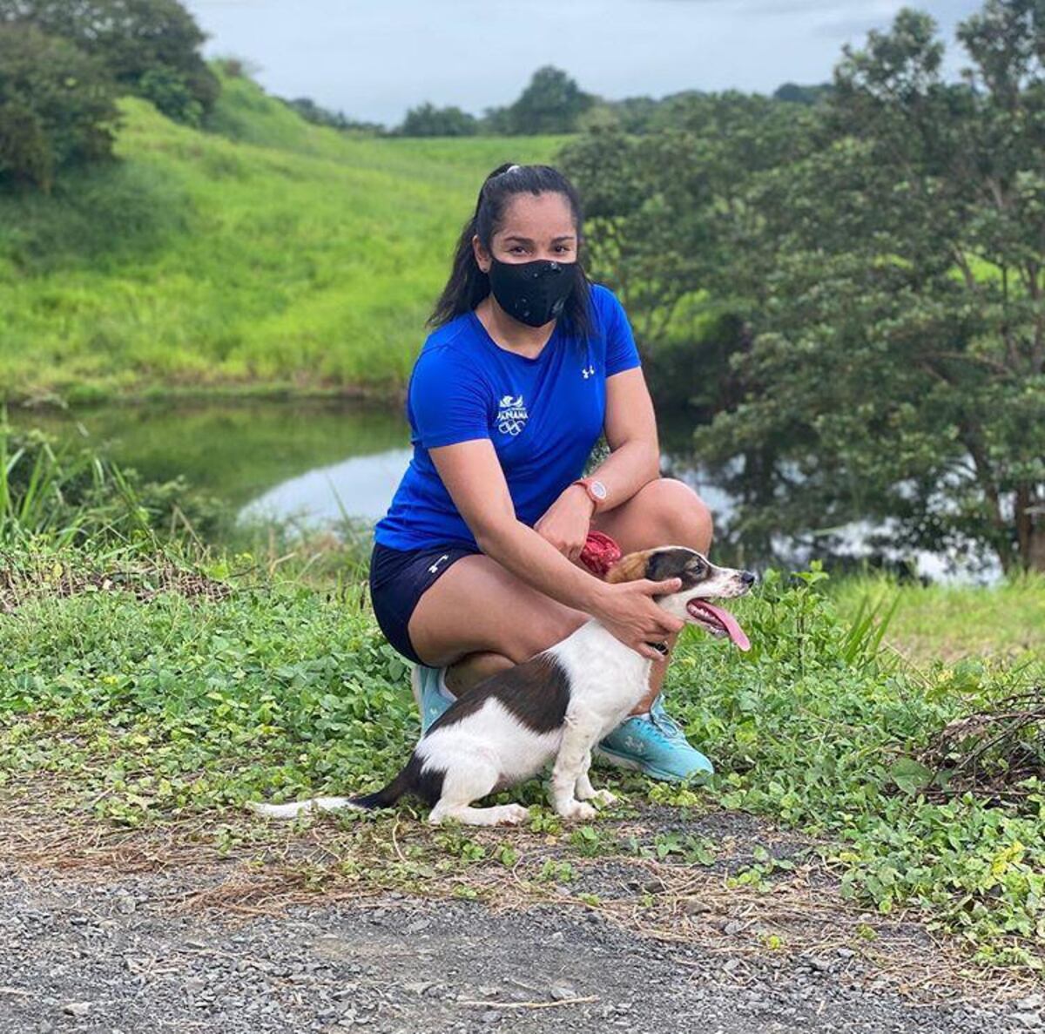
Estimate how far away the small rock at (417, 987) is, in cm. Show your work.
Edges: (403, 987), (434, 986)
True size ≈ 5.6 cm
Size in the image = √((434 − 403)² + (987 − 986)²) = 31 px
Focal length ≈ 1420 px
Depth = focal length × true size / size in the image = 1420 × 5.6 / 31 = 256.5 cm
